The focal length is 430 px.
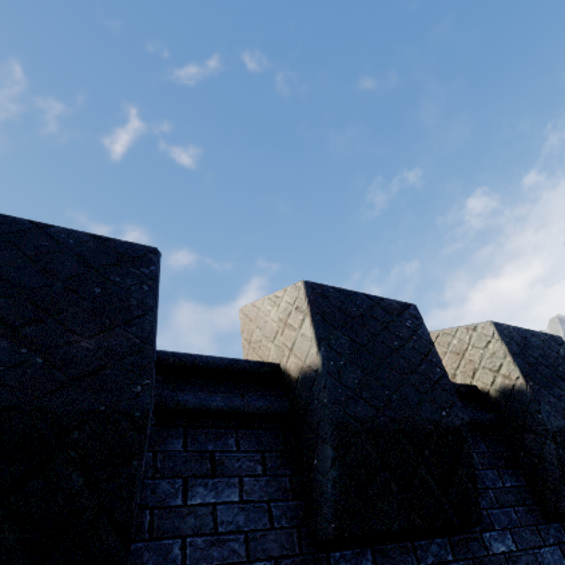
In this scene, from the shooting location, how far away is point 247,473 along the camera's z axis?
119 inches

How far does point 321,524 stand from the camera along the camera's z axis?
290 cm

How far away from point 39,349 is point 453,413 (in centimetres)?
299

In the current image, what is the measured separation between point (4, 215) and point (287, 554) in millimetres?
2710

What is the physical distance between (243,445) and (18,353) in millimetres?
1573

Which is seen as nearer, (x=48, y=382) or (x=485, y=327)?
(x=48, y=382)

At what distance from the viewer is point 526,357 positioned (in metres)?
4.68

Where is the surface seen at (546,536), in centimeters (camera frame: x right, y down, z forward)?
(232, 219, 401)

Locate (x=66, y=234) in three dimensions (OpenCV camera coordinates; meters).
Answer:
(-1.39, -0.32, 2.78)

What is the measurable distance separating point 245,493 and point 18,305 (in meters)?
1.79

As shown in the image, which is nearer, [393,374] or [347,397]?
[347,397]

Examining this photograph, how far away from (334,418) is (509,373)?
256cm

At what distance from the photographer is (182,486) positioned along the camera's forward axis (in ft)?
9.14

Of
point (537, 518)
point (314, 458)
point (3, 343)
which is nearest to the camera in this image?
point (3, 343)

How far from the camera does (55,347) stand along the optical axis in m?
2.35

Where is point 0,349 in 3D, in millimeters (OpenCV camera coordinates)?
(-1390, 317, 2218)

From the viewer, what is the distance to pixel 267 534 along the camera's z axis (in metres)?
2.87

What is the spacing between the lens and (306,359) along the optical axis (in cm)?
337

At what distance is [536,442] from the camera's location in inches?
167

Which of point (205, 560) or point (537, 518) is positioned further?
point (537, 518)

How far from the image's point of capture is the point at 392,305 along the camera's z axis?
13.3 ft

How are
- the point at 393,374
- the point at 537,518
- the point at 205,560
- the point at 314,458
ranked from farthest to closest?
1. the point at 537,518
2. the point at 393,374
3. the point at 314,458
4. the point at 205,560

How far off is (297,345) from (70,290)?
5.68ft
